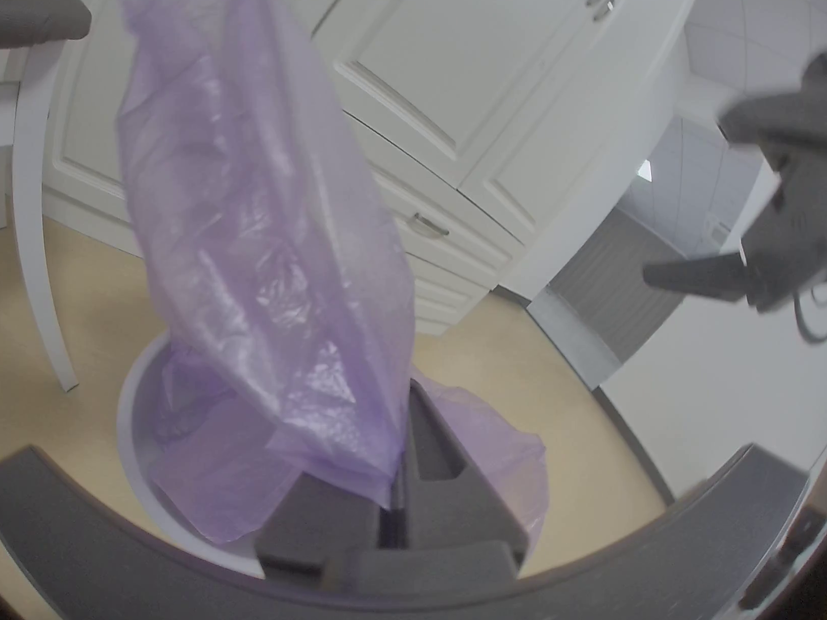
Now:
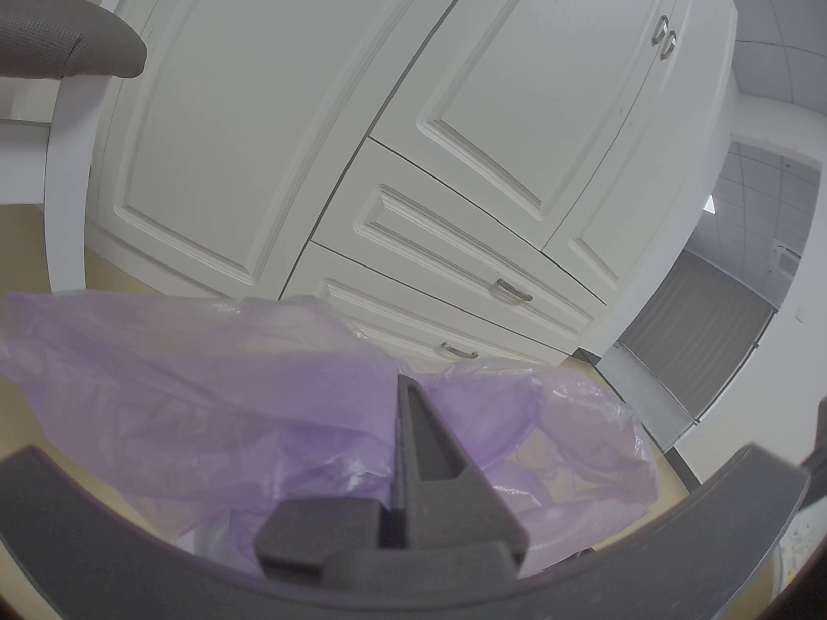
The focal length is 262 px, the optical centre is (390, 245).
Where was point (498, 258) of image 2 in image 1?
[414, 193]
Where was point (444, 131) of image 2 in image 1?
[361, 72]
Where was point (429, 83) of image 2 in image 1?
[348, 27]
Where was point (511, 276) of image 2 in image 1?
[427, 211]
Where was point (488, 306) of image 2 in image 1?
[407, 239]
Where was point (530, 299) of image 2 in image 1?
[447, 233]
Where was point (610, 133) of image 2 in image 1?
[530, 84]
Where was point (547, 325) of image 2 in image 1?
[466, 259]
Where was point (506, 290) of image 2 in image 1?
[423, 223]
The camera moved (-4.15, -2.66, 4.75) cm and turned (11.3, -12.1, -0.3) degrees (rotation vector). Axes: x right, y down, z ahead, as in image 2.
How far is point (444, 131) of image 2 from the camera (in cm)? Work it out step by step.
Same point in image 1: (361, 72)
Lens distortion: too large to triangulate
Depth ~ 36.6 cm
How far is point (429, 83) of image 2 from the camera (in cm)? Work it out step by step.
Same point in image 1: (348, 27)
Lens distortion: too large to triangulate
Depth ~ 33.3 cm
